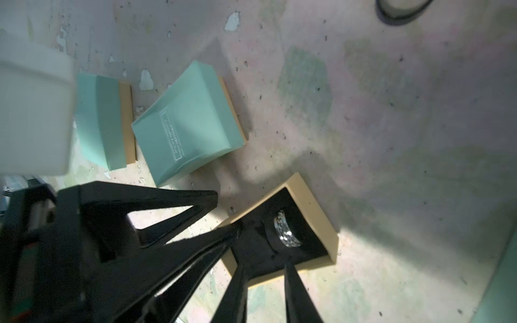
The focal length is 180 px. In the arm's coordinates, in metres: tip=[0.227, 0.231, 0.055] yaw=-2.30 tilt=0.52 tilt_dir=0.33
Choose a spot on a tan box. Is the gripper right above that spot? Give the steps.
Tan box: pixel (329, 242)
Going straight down, the gripper lands at: (279, 244)
Offset right in the picture: about 0.029 m
Offset up in the picture: about 0.010 m
Picture right, in the arm's axes = (cos(yaw), sin(yaw)) = (cos(-2.30), sin(-2.30)) = (-0.666, -0.746)
Picture up, in the arm's axes = (-sin(yaw), cos(yaw)) = (0.746, -0.666)
Move = offset right * picture right + offset up * picture up = 0.029 * (-0.666, -0.746) + 0.010 * (0.746, -0.666) = (-0.012, -0.028) m
New position = tip + move = (0.227, 0.231) + (-0.012, -0.028) = (0.215, 0.203) m
Distance to move = sqrt((-0.012)^2 + (-0.028)^2) = 0.030 m
Lined up (within 0.02 m)? 0.030 >= 0.02, so no
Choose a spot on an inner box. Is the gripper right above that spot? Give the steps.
Inner box: pixel (259, 249)
Going straight down, the gripper lands at: (279, 244)
Offset right in the picture: about -0.014 m
Offset up in the picture: about -0.008 m
Picture right, in the arm's axes = (cos(yaw), sin(yaw)) = (cos(-2.30), sin(-2.30)) = (-0.666, -0.746)
Picture up, in the arm's axes = (-sin(yaw), cos(yaw)) = (0.746, -0.666)
Move = offset right * picture right + offset up * picture up = -0.014 * (-0.666, -0.746) + (-0.008) * (0.746, -0.666) = (0.003, 0.016) m
New position = tip + move = (0.227, 0.231) + (0.003, 0.016) = (0.230, 0.247) m
Distance to move = sqrt(0.003^2 + 0.016^2) = 0.016 m
Lined up (within 0.02 m)? 0.016 < 0.02, so yes
